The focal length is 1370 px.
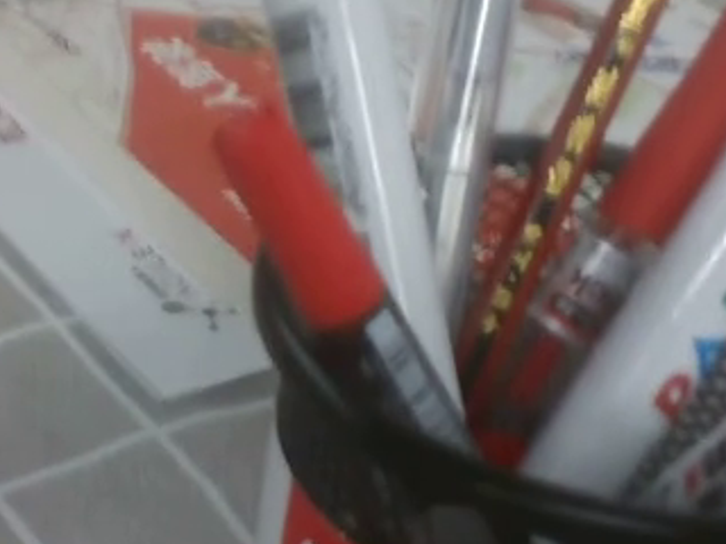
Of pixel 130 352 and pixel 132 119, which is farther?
pixel 132 119

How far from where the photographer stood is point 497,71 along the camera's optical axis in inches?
8.08

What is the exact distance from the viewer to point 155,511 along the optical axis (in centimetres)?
27.5

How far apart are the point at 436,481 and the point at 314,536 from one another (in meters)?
0.03

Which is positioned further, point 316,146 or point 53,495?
point 53,495

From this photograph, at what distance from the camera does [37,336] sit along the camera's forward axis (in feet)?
1.05

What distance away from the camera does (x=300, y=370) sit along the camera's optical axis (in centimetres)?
16.2

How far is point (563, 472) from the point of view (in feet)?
0.66

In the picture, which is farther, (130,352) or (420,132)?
(130,352)

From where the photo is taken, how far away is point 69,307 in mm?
331

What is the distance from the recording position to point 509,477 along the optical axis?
149mm

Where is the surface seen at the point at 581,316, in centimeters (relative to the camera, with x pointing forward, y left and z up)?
(20.9, -3.3, -0.7)

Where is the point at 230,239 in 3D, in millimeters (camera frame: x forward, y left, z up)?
(351, 34, 9)

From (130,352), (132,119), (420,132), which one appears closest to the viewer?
(420,132)

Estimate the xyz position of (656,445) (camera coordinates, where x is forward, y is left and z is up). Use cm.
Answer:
(20.2, -4.2, -2.5)

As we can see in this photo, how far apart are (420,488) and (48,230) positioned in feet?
0.74

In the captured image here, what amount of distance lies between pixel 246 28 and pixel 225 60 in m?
0.03

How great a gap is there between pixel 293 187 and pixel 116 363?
6.79 inches

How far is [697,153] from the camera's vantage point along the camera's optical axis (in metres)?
0.20

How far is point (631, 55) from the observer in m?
0.21

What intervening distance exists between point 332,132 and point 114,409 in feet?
0.45

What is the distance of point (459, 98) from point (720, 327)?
0.162 ft

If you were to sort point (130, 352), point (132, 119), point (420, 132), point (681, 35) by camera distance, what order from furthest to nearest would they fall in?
point (681, 35) → point (132, 119) → point (130, 352) → point (420, 132)
